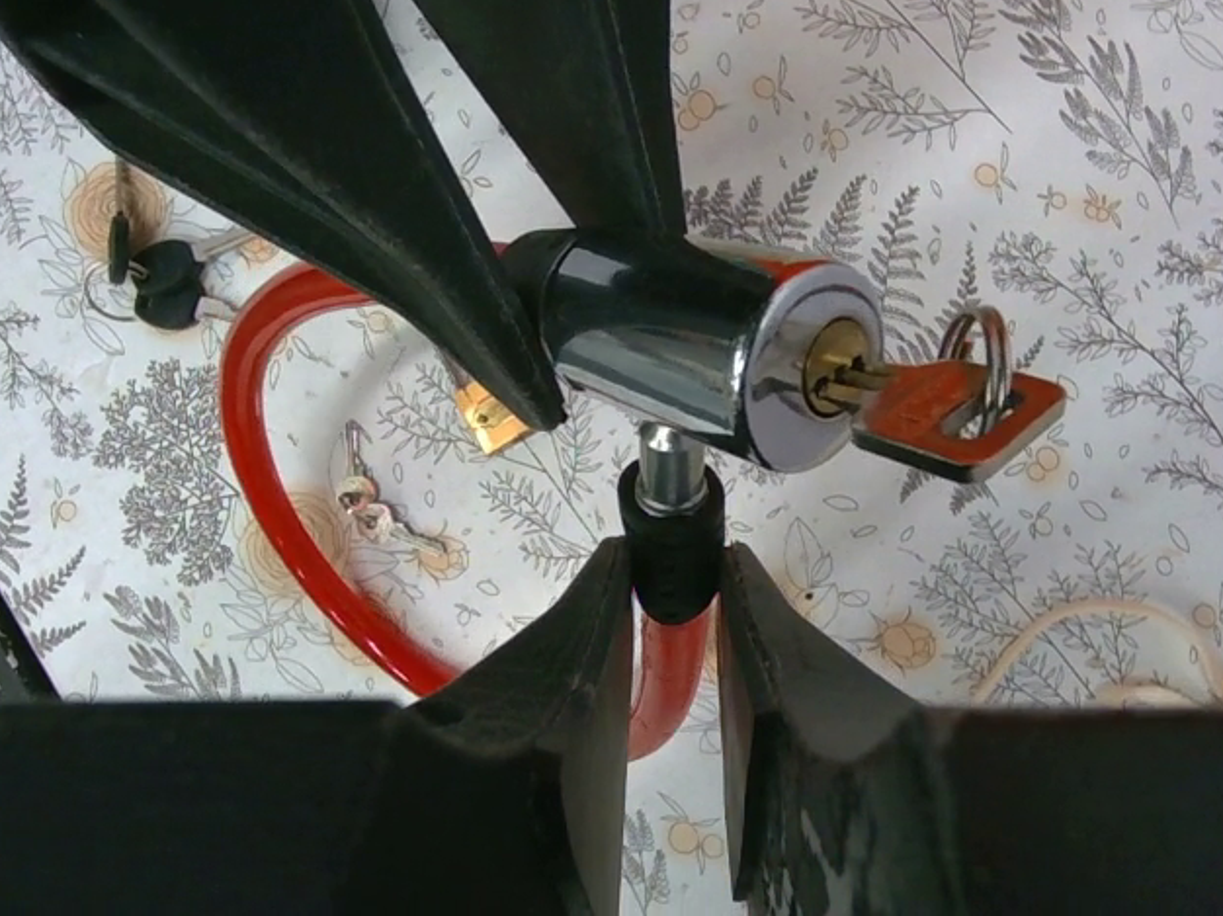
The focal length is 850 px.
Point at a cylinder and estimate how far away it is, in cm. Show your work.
Pixel: (682, 321)
Opposite edges: (667, 422), (705, 245)
Span in pixels = sqrt((705 - 667)**2 + (422 - 245)**2) = 181 px
Actual span ~ 2.2 cm
Distance from the camera = focal length * actual span / span in pixels = 850 * 2.2 / 181 = 10.3 cm
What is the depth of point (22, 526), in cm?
32.0
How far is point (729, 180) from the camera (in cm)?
31.4
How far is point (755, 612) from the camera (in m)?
0.107
